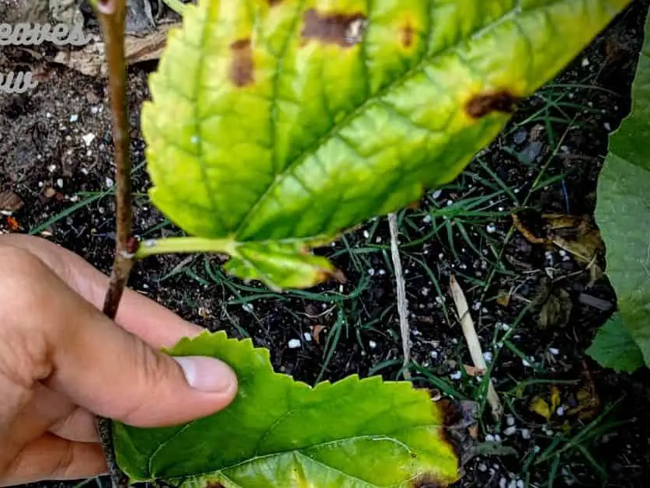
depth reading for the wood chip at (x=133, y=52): 613 millimetres.
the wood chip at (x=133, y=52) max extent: 61 millimetres.
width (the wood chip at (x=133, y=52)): 17 millimetres.
